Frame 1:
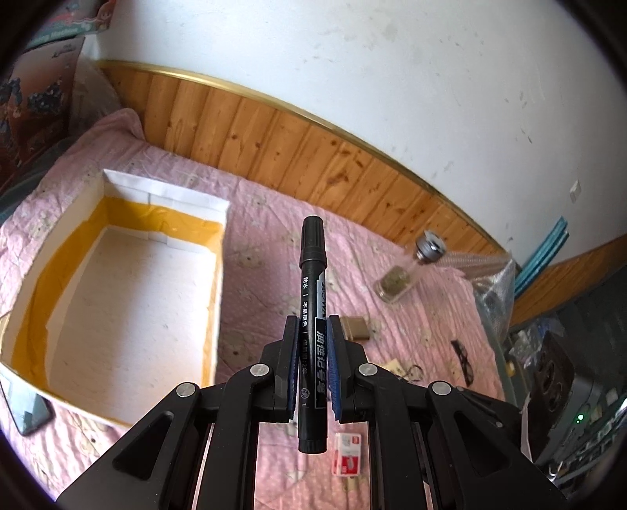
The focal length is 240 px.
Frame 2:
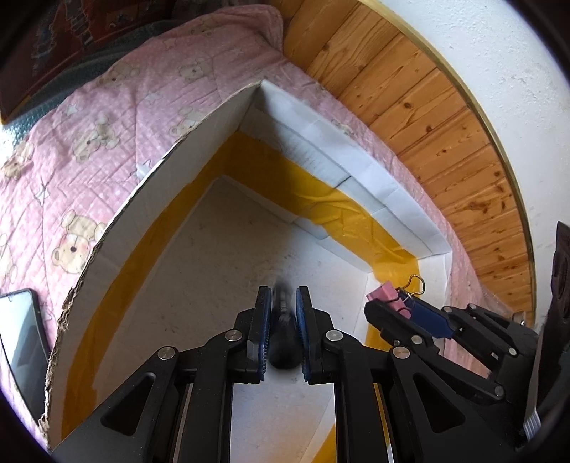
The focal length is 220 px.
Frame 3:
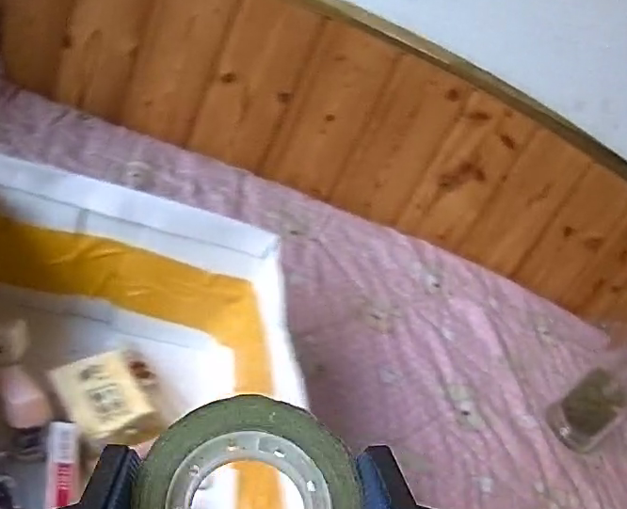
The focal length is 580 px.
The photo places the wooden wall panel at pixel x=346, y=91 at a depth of 63.7 cm.
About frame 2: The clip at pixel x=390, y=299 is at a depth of 13.0 cm.
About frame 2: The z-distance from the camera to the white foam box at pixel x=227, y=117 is 11.0 cm.
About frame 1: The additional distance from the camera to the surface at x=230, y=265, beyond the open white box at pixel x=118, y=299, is 14.6 cm.
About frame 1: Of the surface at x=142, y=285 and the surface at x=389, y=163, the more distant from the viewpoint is the surface at x=389, y=163.
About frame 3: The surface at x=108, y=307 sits 40.4 cm from the camera.
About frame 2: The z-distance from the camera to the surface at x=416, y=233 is 17.0 cm.
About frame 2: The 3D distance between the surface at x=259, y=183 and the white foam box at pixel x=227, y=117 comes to 8.9 cm.
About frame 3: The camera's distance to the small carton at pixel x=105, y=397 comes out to 33.5 cm.
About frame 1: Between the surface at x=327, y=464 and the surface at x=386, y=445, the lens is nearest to the surface at x=386, y=445.
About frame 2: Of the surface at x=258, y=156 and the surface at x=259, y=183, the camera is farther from the surface at x=259, y=183.
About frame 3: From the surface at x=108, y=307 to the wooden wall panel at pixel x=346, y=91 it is 37.2 cm.
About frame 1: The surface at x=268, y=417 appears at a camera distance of 6.8 cm.
